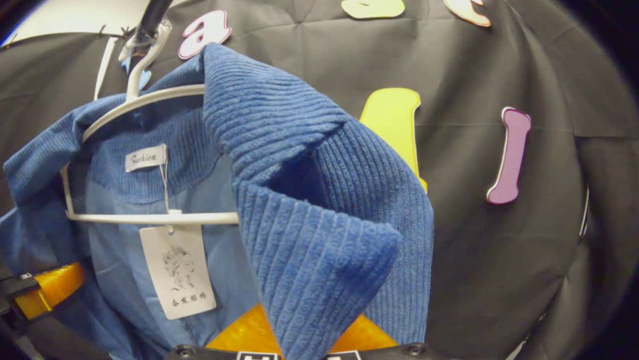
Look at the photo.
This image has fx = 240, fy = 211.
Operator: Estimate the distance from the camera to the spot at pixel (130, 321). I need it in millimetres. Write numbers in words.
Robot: One hundred fifty-four millimetres
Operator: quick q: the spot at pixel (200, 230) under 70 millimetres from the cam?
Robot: No
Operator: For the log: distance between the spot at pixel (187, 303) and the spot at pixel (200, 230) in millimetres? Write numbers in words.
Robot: Seventy millimetres
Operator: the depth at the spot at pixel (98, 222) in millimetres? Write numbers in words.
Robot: One hundred thirty-five millimetres
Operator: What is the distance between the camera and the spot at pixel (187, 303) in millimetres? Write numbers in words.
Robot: One hundred thirty-seven millimetres
